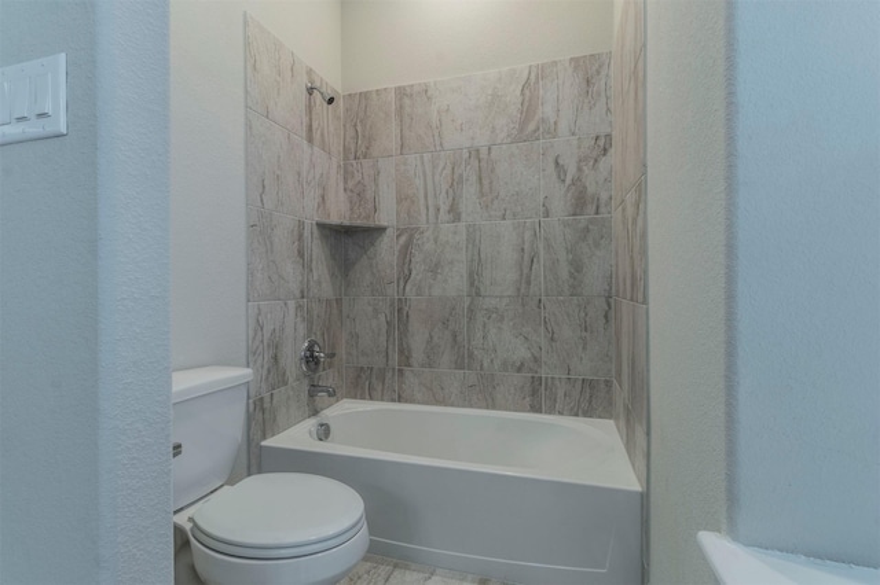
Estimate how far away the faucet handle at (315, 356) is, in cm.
196.1
